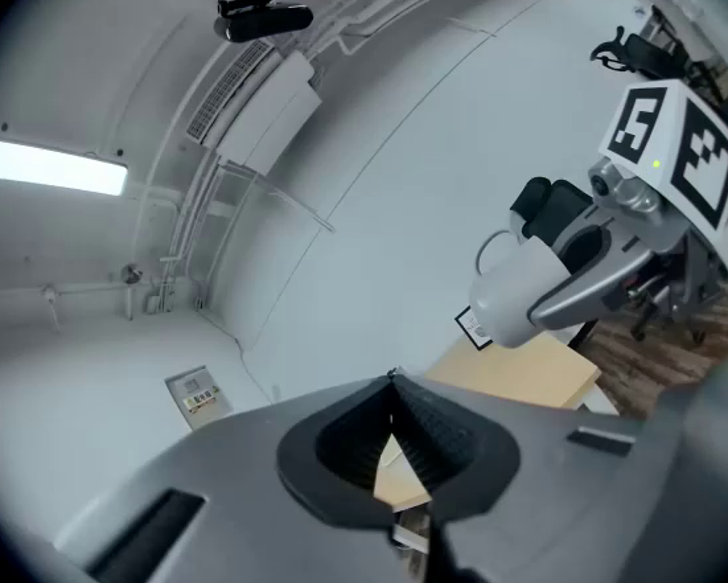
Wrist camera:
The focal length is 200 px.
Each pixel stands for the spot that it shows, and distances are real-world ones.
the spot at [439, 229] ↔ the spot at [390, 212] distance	38 centimeters
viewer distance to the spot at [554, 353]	53 centimeters
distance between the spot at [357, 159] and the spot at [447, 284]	122 centimeters
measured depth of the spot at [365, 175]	143 centimeters
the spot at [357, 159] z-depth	143 centimeters
